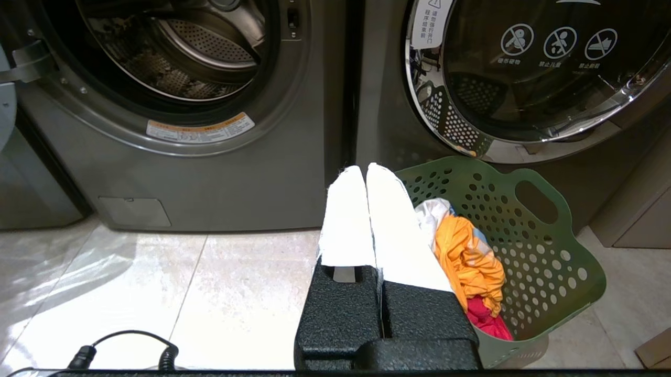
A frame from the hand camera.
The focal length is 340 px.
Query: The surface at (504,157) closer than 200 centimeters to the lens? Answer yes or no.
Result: yes
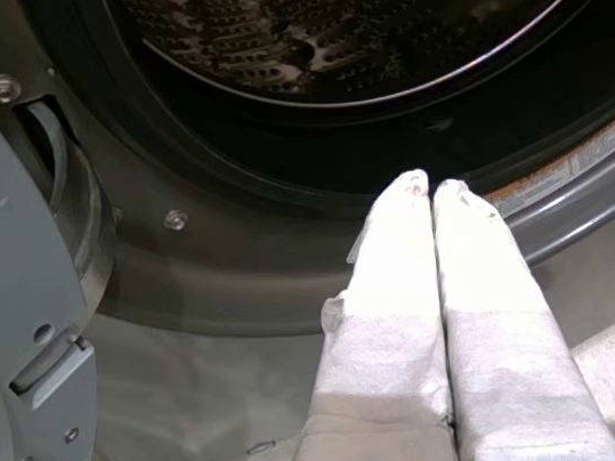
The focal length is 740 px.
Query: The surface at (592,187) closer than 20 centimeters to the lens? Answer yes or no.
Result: no
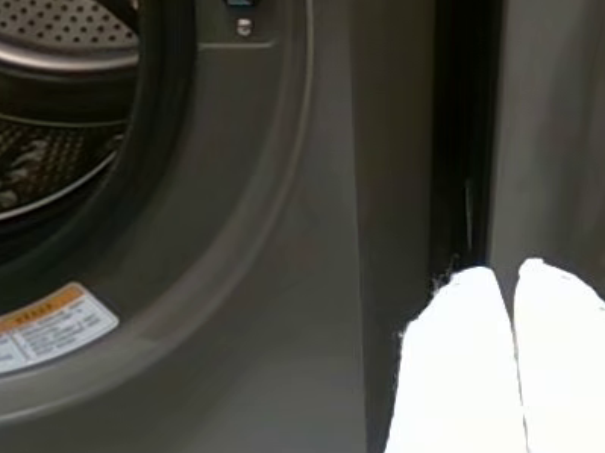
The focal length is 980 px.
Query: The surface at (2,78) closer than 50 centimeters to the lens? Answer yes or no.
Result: no
